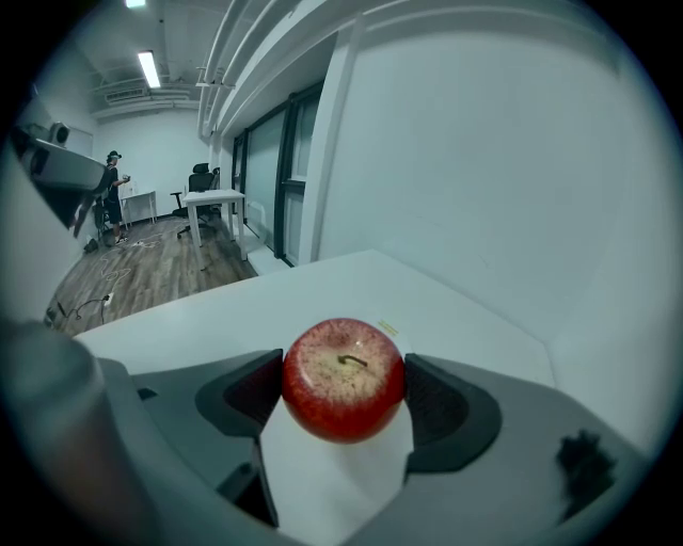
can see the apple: yep
